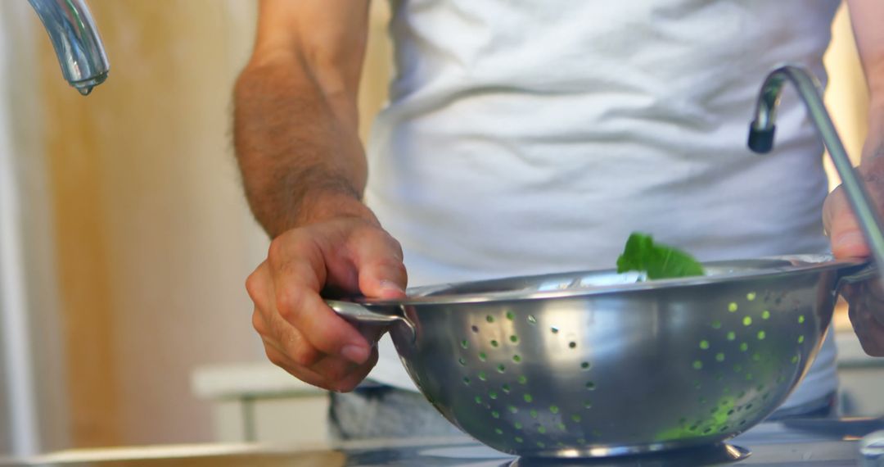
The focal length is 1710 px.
> What's the distance from my viewpoint to the green leafy vegetable?
approx. 108.2 centimetres
> Depth estimate for the colander handle at pixel x=372, y=318, please.
approx. 100.3 centimetres
> What's the range from the camera to the stainless steel colander?
approx. 94.4 centimetres
